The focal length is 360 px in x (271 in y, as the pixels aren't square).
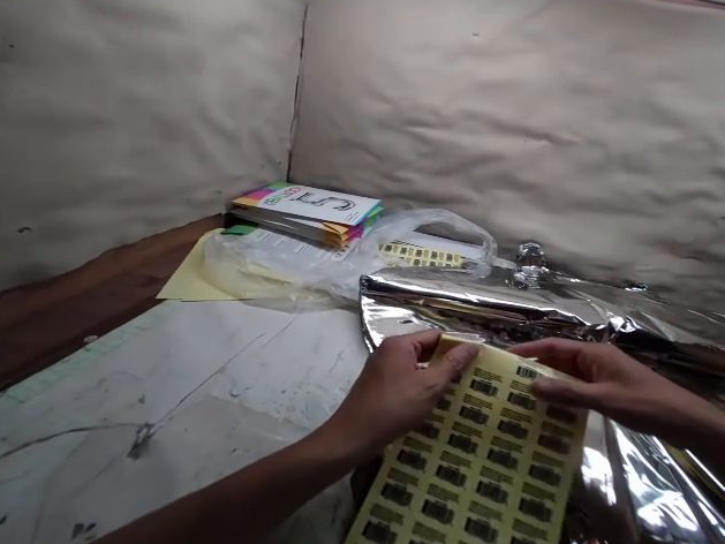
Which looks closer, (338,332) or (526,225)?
(338,332)

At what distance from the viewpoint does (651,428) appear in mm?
254

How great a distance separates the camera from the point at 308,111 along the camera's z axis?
0.593 meters

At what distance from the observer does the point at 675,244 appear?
1.674 feet

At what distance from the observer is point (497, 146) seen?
1.642 feet

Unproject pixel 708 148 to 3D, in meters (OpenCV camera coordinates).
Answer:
(0.478, -0.219, 0.387)

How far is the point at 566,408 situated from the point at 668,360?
261 millimetres

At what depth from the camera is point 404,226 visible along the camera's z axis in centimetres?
61.8

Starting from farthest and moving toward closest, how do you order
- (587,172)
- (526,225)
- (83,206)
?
(526,225), (587,172), (83,206)

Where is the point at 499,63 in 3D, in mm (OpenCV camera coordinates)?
(187, -387, 418)

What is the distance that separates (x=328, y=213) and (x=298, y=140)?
21.7 centimetres

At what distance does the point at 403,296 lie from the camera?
46.5cm

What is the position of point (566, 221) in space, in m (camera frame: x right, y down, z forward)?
(0.345, -0.110, 0.553)

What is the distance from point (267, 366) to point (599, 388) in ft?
1.018

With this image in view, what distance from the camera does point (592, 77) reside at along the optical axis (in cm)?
38.7

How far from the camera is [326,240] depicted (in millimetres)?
590

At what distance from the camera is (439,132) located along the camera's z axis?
522 mm

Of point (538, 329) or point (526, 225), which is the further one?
point (526, 225)

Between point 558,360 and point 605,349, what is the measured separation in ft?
0.144

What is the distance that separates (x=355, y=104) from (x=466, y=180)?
24.9 cm

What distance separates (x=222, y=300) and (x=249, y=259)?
8.1 cm

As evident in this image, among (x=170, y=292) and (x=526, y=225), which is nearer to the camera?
(x=170, y=292)

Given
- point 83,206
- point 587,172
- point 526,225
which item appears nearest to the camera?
point 83,206
